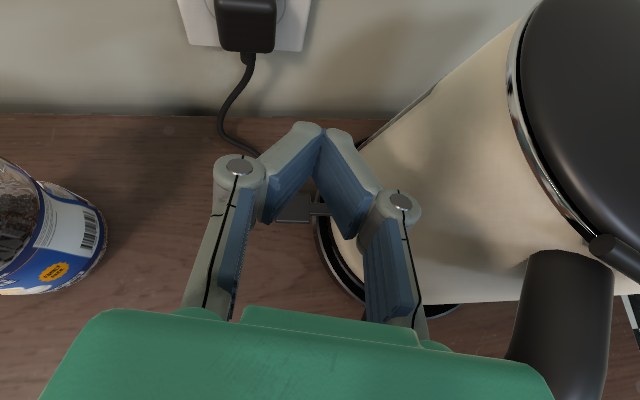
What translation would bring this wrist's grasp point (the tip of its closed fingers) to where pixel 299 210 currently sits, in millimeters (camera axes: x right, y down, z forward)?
(-16, 25, 124)

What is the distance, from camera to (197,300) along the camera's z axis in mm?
65

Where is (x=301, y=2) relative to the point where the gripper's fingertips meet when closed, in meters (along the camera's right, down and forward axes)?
(-0.011, -0.111, 0.070)

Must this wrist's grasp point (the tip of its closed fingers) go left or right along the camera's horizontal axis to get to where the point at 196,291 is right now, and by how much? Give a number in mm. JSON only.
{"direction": "left", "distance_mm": 26}

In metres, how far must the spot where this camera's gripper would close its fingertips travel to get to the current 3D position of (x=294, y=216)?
0.13

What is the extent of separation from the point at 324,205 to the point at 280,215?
0.125 feet

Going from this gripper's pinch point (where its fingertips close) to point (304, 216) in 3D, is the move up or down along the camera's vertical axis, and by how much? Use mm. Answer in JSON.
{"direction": "down", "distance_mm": 30}

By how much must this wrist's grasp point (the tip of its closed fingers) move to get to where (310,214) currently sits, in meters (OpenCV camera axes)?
(-0.007, 0.029, 0.126)

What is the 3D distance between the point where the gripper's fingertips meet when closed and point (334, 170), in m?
0.01

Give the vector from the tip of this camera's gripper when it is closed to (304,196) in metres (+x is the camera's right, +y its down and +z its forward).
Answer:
(-0.012, 0.014, 0.127)

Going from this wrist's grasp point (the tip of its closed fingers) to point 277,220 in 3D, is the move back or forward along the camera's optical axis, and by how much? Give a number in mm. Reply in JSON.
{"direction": "forward", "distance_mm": 119}

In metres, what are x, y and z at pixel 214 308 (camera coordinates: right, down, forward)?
(-0.023, 0.023, 0.065)

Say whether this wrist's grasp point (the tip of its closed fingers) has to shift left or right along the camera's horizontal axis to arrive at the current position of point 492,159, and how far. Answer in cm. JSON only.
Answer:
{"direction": "right", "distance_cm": 6.2}

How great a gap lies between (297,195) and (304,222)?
0.02m

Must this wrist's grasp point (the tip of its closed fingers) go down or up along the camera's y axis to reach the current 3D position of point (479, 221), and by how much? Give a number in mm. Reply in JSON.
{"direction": "down", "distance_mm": 25}

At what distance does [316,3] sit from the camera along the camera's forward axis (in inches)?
8.19

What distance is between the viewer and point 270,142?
0.31 m

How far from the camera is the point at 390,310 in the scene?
0.243ft

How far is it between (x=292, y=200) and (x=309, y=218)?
0.81 inches

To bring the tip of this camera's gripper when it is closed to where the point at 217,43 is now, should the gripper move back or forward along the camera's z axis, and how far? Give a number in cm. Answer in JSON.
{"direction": "forward", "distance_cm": 9.6}
